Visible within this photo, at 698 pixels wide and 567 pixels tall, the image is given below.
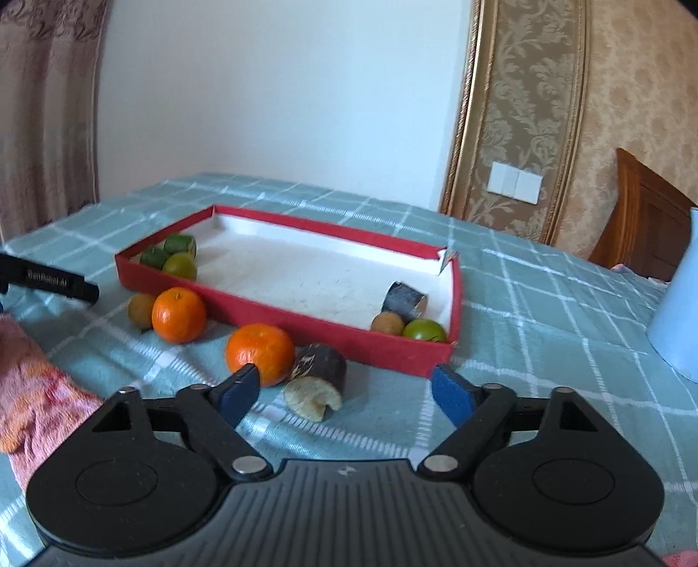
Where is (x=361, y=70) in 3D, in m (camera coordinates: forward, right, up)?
(0.778, 0.045, 0.628)

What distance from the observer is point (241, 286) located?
0.304 metres

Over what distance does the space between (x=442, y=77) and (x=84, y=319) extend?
3.248 ft

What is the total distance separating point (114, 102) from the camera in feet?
2.587

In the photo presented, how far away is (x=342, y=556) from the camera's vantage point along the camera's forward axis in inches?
1.37

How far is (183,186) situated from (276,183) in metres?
0.220

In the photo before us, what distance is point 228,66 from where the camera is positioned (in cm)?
77.0

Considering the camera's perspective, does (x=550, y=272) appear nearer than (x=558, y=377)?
No

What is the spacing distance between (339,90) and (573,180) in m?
0.798

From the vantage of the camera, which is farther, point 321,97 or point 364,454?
point 321,97

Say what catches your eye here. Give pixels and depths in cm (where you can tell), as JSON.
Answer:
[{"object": "red box", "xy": [271, 312], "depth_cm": 22.9}, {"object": "wooden chair", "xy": [641, 223]}, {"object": "brown fruit", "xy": [139, 310], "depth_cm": 22.1}, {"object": "pink towel", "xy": [34, 388]}, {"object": "pale blue kettle", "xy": [676, 305]}]

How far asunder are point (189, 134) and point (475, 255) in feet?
2.993

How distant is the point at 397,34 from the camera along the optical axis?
2.353 ft

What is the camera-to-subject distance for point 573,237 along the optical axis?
93.4 cm

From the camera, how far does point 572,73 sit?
2.102 ft

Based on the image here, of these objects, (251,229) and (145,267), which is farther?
(251,229)

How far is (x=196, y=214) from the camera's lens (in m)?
0.381

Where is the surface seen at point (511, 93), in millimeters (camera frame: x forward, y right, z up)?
(701, 461, 551)
